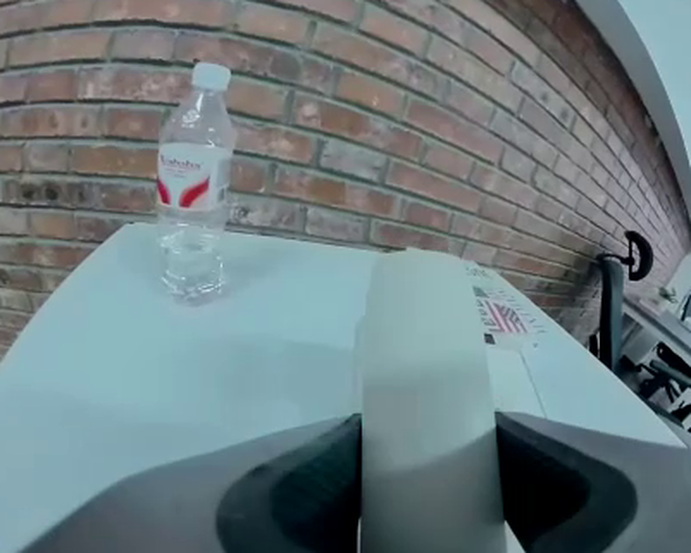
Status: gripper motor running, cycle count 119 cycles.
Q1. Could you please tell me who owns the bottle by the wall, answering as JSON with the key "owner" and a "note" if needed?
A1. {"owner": null, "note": "I can't tell who owns the bottle from the photo."}

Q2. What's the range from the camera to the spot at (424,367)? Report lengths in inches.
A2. around 3.0 inches

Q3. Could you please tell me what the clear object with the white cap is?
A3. It is a plastic bottle.

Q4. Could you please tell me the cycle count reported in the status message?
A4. 119 cycles.

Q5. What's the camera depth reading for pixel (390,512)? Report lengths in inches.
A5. around 2.6 inches

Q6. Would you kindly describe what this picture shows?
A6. A gripper holds a long, smooth white object over a white surface, with a clear plastic bottle standing nearby in front of a brick wall.

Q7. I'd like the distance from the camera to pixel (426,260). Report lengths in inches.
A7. around 4.1 inches

